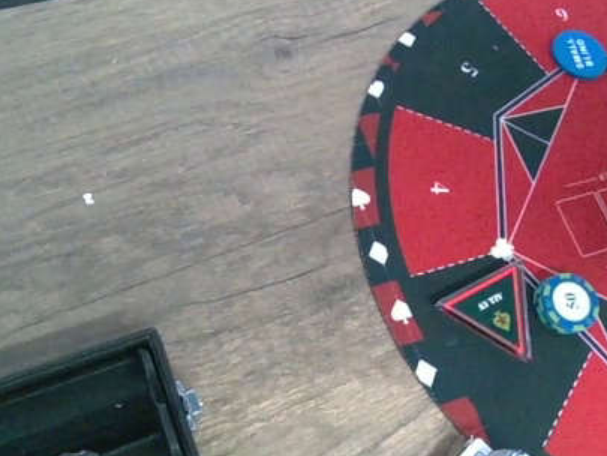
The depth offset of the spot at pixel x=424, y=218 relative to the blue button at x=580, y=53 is -7 cm.
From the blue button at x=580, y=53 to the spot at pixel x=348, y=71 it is 20 cm.
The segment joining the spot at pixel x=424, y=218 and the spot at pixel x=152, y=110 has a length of 20 cm.
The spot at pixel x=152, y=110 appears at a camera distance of 43 cm.
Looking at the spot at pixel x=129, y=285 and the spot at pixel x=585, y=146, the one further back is the spot at pixel x=585, y=146.
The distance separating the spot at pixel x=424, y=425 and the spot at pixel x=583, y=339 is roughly 13 cm.
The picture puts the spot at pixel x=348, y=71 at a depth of 45 cm.
